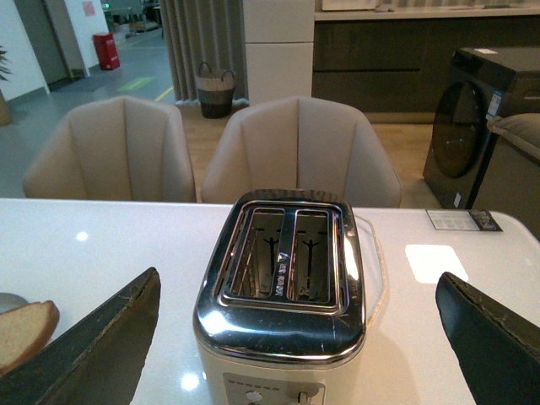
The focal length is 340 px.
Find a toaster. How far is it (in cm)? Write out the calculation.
Position in the image: (280, 310)
Endpoints: (197, 297), (364, 297)
Apparent span = 364 - 197 = 167 px
Physical span ~ 15.4 cm
Depth = focal length * physical span / apparent span = 340 * 15.4 / 167 = 31.4 cm
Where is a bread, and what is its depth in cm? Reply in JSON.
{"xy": [29, 325], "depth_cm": 43.3}
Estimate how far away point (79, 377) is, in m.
0.064
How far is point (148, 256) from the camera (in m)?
0.653
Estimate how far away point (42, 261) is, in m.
0.643
